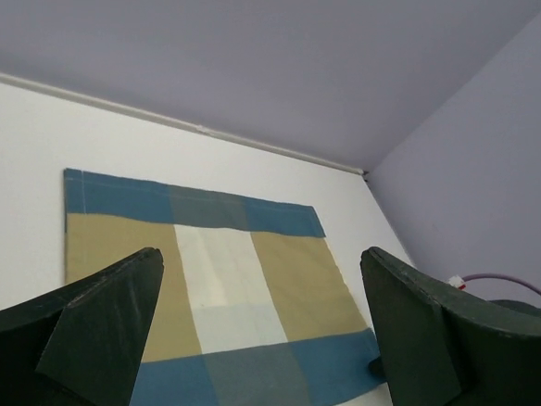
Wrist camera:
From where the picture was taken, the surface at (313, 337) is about 54.7 centimetres away.
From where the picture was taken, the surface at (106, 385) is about 10.0 centimetres away.
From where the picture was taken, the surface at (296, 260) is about 64.0 centimetres away.
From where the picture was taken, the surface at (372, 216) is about 91.1 centimetres away.
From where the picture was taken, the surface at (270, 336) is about 50.6 centimetres away.
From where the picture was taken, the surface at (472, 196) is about 85.2 centimetres away.
